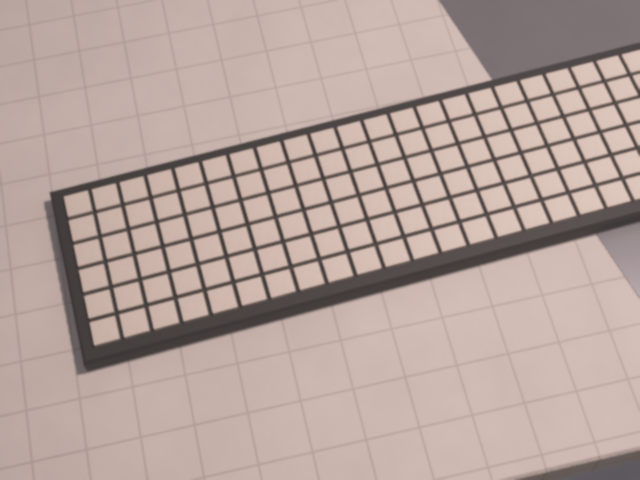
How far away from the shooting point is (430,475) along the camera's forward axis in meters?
0.66

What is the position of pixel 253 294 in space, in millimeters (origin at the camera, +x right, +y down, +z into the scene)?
(-42, 35, 700)

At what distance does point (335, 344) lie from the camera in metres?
0.70

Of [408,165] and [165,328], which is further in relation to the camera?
[408,165]

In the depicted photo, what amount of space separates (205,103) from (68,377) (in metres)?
0.22

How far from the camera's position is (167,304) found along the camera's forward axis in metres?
0.70

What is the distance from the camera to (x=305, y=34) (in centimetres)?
81.6

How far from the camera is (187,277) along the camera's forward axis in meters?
0.71

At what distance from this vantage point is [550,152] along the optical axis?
74.6cm

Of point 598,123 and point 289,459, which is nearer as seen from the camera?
point 289,459

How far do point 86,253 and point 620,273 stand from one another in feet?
1.14

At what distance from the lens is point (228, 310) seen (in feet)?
2.29

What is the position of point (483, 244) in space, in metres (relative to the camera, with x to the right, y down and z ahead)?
(0.106, 0.003, 0.715)

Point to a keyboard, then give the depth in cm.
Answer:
(350, 206), 72.8 cm

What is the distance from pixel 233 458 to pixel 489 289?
0.20 meters

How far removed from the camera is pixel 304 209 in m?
0.73

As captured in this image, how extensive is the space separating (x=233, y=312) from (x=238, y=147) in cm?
12.3
